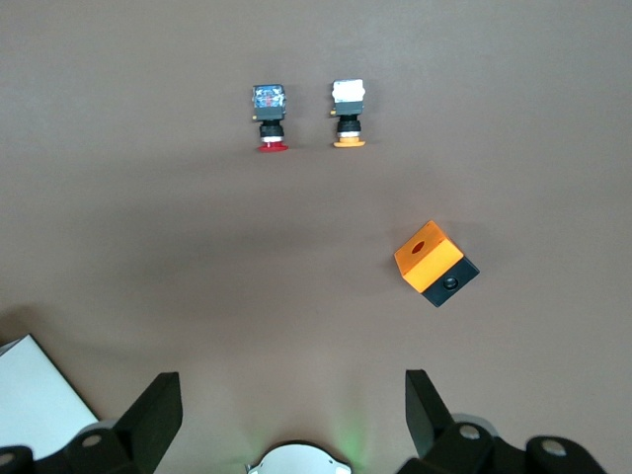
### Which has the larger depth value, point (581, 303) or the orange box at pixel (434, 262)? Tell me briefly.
Point (581, 303), by depth.

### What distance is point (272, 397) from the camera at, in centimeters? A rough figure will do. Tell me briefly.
I'd say 64cm.

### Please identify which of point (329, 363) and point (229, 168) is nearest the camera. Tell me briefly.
Point (229, 168) is the nearer one.

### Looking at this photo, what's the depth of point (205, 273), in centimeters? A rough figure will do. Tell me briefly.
About 56cm from the camera.

